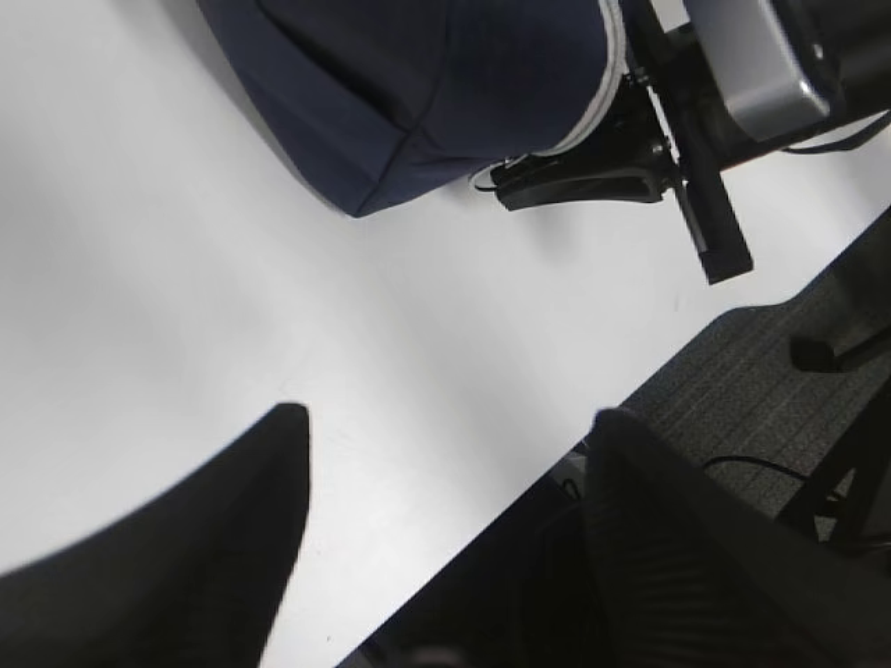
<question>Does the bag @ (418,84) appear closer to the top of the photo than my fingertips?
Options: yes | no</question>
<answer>yes</answer>
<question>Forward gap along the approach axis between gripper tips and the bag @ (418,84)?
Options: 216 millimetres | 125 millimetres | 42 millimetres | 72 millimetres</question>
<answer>125 millimetres</answer>
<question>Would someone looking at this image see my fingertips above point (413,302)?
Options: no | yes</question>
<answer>no</answer>
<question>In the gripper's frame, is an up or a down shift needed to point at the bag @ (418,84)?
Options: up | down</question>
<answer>up</answer>
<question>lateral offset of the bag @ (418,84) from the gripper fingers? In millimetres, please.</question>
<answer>left: 12 millimetres</answer>
